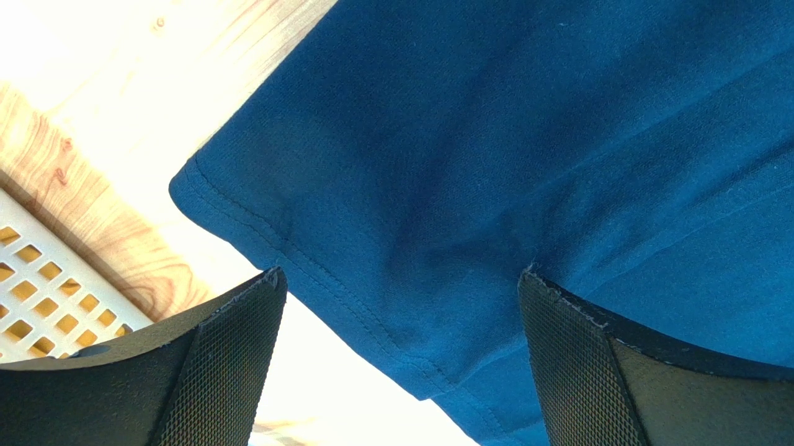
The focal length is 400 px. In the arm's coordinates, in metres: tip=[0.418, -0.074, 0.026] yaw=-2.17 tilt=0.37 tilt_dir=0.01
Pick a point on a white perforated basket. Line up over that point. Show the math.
White perforated basket: pixel (64, 310)
Going straight down, the gripper lands at: (406, 263)
Error right in the image: about -0.145 m
Error up in the image: about -0.030 m
Image right, in the arm's axes = (cos(yaw), sin(yaw)) = (cos(-2.17), sin(-2.17)) = (-0.564, -0.826)
Image up, in the arm's axes = (-sin(yaw), cos(yaw)) = (0.826, -0.564)
Move = error right * image right + error up * image up = -0.145 * (-0.564, -0.826) + (-0.030) * (0.826, -0.564) = (0.057, 0.137) m
Target = tip + move = (0.418, -0.074) + (0.057, 0.137) = (0.475, 0.063) m
Distance to move = sqrt(0.057^2 + 0.137^2) = 0.148 m
Lined up before the move (within 0.02 m)? 0.148 >= 0.02, so no
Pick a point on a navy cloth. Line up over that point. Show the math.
Navy cloth: pixel (475, 138)
Going straight down, the gripper lands at: (406, 263)
Error right in the image: about 0.021 m
Error up in the image: about 0.052 m
Image right, in the arm's axes = (cos(yaw), sin(yaw)) = (cos(-2.17), sin(-2.17)) = (-0.564, -0.826)
Image up, in the arm's axes = (-sin(yaw), cos(yaw)) = (0.826, -0.564)
Move = error right * image right + error up * image up = 0.021 * (-0.564, -0.826) + 0.052 * (0.826, -0.564) = (0.031, -0.047) m
Target = tip + move = (0.418, -0.074) + (0.031, -0.047) = (0.449, -0.121) m
Distance to move = sqrt(0.031^2 + (-0.047)^2) = 0.056 m
Lined up before the move (within 0.02 m)? 0.056 >= 0.02, so no
